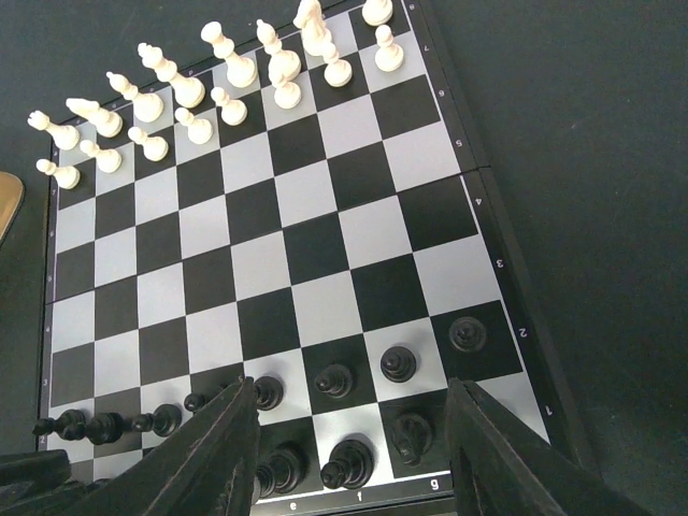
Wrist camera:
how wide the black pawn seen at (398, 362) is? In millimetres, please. 15 mm.
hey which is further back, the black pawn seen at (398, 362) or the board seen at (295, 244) The board.
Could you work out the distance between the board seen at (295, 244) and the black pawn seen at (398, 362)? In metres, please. 0.081 m.
